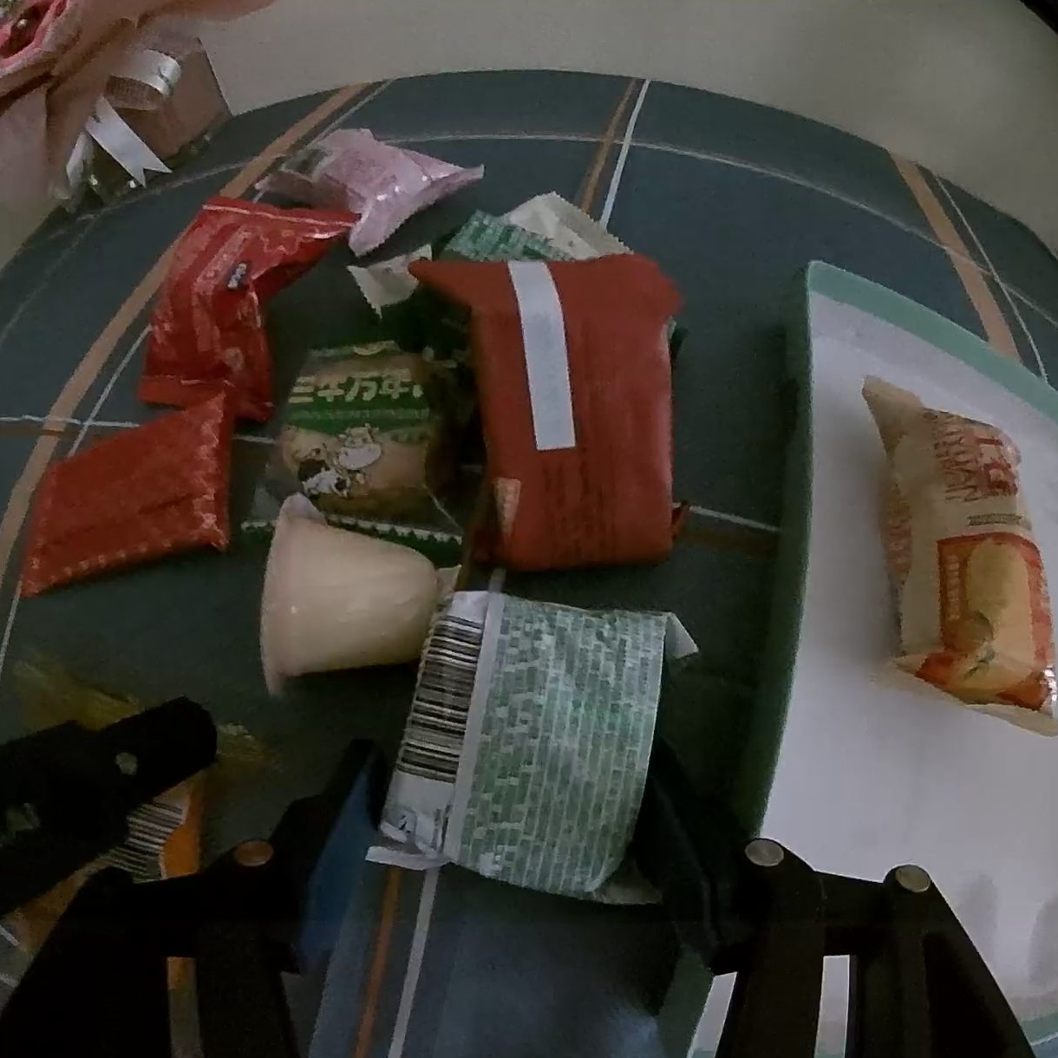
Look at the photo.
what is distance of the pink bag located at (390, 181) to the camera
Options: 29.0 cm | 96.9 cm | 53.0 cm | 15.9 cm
15.9 cm
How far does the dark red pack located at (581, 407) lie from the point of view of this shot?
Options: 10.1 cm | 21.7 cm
10.1 cm
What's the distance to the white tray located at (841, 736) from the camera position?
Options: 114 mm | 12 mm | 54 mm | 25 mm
114 mm
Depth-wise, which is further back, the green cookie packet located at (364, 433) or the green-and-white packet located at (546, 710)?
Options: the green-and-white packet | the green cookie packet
the green cookie packet
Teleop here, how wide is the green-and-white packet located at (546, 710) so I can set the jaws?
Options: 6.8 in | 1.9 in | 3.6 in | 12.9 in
1.9 in
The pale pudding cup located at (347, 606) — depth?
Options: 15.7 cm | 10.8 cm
10.8 cm
